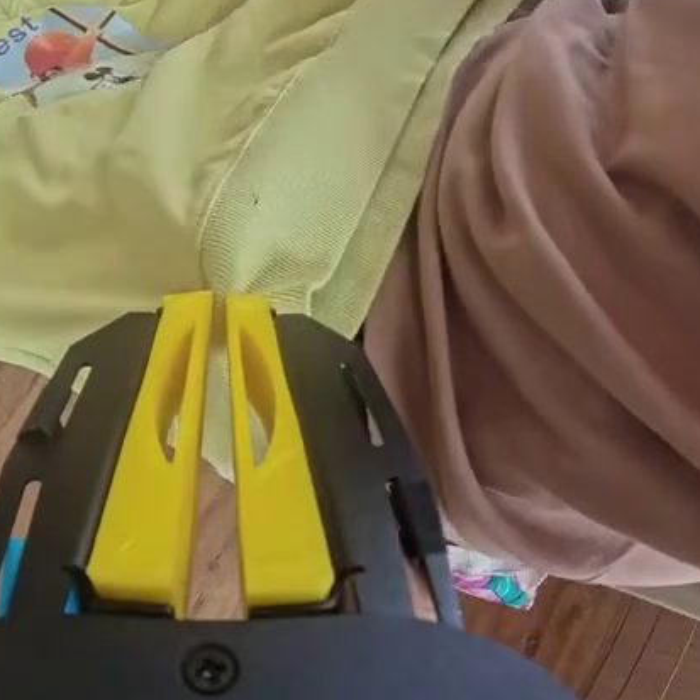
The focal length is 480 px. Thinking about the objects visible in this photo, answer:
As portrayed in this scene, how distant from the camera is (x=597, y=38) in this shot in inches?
8.08

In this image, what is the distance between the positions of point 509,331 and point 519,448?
0.174 feet

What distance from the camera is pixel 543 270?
0.597ft

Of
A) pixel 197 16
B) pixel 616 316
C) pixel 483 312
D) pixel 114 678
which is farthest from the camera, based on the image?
pixel 197 16

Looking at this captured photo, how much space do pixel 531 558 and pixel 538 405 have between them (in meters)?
0.08

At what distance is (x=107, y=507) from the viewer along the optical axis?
0.07 meters

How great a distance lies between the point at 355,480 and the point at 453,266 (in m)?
0.16

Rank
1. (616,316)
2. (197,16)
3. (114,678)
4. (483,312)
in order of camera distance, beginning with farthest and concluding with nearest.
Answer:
1. (197,16)
2. (483,312)
3. (616,316)
4. (114,678)

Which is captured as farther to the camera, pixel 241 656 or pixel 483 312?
pixel 483 312

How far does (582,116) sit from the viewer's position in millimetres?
181

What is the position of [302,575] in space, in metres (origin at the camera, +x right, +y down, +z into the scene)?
(-0.006, 0.033, 0.066)

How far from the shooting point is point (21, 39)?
0.991ft

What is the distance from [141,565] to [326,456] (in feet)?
0.12

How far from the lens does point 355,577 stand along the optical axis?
6.7cm

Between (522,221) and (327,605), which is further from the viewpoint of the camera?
(522,221)

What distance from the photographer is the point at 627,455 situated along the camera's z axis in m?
0.18

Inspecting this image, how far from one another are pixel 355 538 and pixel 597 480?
0.16 metres

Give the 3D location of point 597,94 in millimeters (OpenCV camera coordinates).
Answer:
(118, -108, 187)

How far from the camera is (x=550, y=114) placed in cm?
18.6

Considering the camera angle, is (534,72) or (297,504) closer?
(297,504)

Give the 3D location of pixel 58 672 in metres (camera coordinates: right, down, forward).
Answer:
(-0.031, 0.040, 0.042)

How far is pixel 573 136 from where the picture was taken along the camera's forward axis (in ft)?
0.58

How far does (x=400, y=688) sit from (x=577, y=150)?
193 millimetres
